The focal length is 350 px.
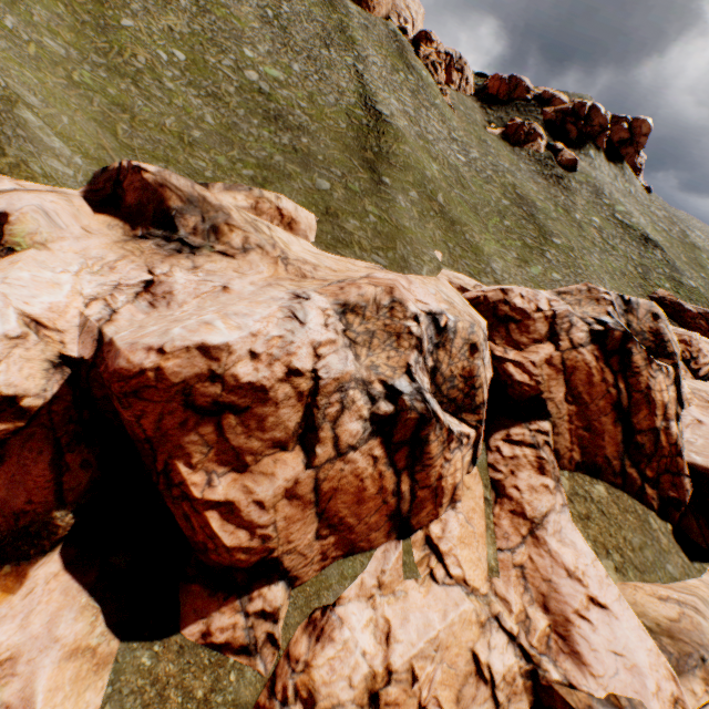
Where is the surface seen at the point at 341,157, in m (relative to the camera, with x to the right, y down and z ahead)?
(-1.07, -16.50, 29.75)

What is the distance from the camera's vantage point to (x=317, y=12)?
41.7m

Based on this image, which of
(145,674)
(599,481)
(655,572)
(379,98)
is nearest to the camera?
(145,674)

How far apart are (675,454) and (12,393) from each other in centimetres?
2998

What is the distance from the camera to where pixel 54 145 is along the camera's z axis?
1666 centimetres

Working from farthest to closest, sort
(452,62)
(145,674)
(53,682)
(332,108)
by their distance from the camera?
(452,62)
(332,108)
(145,674)
(53,682)

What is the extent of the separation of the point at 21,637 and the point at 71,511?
2.83 m

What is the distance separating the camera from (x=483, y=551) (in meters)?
15.1

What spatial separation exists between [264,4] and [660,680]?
57153 millimetres

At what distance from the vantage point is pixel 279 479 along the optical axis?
34.1 ft

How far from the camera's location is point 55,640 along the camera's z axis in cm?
880

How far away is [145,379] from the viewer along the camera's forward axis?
8789 mm

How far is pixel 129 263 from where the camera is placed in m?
14.1

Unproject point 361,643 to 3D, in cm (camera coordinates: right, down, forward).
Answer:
(22, 868, 1066)

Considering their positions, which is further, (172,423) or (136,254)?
(136,254)

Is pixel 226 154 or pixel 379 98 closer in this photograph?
pixel 226 154

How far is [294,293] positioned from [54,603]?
11330 mm

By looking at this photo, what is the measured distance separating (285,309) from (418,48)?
6416 centimetres

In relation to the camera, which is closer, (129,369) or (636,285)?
(129,369)

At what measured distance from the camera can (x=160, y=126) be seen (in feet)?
74.4

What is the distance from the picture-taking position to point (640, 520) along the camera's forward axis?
1938 centimetres

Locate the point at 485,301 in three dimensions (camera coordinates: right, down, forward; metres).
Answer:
(7.66, -3.07, 20.69)

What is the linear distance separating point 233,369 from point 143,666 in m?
8.42
